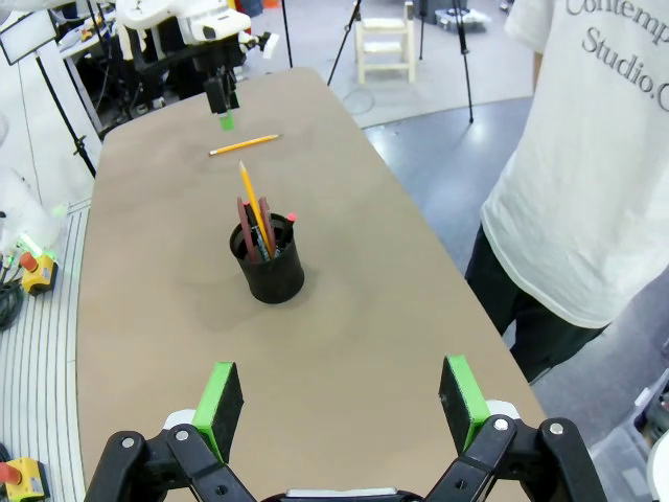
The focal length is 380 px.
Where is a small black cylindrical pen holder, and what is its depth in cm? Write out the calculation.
Pixel: (275, 279)
Opposite edges: (241, 269), (296, 251)
Size in pixels = √((296 − 241)² + (269 − 251)²) = 58 px
Actual size ≈ 7.3 cm
Distance = focal length × actual size / size in pixels = 380 × 7.3 / 58 = 47.8 cm
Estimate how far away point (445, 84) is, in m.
2.630
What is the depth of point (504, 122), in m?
2.315
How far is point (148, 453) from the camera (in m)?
0.086
